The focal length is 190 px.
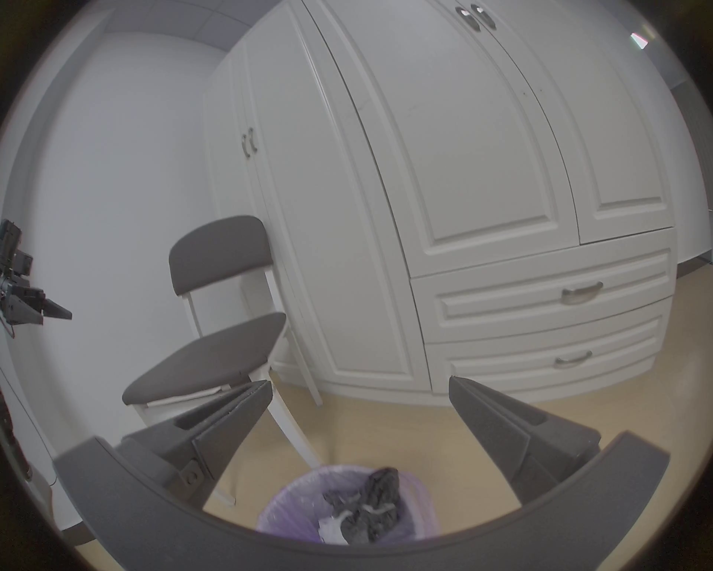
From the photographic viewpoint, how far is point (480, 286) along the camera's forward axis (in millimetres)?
382

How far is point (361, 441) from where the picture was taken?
499 mm

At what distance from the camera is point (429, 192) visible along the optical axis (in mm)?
374

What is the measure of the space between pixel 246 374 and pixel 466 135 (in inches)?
23.60

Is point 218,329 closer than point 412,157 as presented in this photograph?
No

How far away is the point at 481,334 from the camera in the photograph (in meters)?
0.41

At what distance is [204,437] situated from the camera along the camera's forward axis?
0.131 feet

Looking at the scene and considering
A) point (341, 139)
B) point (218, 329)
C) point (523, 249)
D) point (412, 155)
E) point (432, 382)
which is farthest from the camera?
point (218, 329)

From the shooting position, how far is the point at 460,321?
1.401ft

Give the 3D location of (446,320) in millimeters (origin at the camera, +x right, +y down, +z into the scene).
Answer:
(219, 83, 442)

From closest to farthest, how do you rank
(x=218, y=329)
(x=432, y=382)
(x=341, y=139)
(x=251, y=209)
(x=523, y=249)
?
(x=523, y=249), (x=341, y=139), (x=432, y=382), (x=251, y=209), (x=218, y=329)

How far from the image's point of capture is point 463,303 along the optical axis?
410 mm

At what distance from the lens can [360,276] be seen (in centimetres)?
51.4

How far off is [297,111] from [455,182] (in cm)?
49.4

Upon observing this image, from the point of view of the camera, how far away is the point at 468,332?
42.4 centimetres

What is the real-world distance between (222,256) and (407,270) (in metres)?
0.58

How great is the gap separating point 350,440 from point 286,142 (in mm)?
950

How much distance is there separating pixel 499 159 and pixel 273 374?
1.34m

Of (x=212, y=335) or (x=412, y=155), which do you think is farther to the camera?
(x=212, y=335)

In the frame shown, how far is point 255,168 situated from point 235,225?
0.714 ft

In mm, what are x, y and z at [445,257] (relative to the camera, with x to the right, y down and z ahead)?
(196, -63, 401)

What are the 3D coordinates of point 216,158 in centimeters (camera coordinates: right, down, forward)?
(-64.2, -58.3, 66.2)

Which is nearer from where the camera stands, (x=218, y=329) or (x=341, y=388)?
(x=341, y=388)
